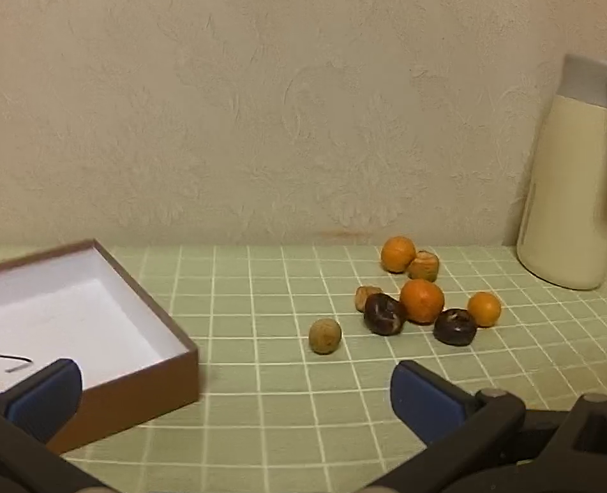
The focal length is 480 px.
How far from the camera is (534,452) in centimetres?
8.9

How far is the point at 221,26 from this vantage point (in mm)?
460

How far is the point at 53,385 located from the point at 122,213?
449 millimetres

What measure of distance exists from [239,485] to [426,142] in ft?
1.438

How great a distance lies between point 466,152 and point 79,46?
46.9 centimetres

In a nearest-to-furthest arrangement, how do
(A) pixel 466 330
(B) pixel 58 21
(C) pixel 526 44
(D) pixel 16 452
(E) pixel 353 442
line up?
(D) pixel 16 452
(E) pixel 353 442
(A) pixel 466 330
(B) pixel 58 21
(C) pixel 526 44

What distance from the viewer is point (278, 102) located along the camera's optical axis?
50.5cm

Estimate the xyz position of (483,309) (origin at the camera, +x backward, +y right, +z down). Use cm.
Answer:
(-41.6, 16.8, 5.7)

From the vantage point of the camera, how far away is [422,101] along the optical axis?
1.734 feet

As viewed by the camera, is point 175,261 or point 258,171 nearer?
point 175,261

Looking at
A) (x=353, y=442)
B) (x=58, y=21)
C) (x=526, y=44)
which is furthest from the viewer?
(x=526, y=44)

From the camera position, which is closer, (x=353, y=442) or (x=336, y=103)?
(x=353, y=442)

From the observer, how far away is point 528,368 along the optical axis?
371mm

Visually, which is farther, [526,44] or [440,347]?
[526,44]

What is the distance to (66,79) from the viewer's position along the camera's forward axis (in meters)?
0.453

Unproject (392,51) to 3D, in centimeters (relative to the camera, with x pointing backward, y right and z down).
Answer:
(-49.9, 10.5, -21.8)

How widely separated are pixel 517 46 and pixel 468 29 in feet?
0.241

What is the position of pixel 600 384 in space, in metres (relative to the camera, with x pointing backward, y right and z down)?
(-0.349, 0.268, 0.119)

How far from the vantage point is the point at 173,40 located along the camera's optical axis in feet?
1.504

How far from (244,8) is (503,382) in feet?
1.429

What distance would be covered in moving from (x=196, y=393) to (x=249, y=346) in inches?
3.03

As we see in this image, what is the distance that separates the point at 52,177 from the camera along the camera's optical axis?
1.622ft

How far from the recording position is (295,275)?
1.618ft
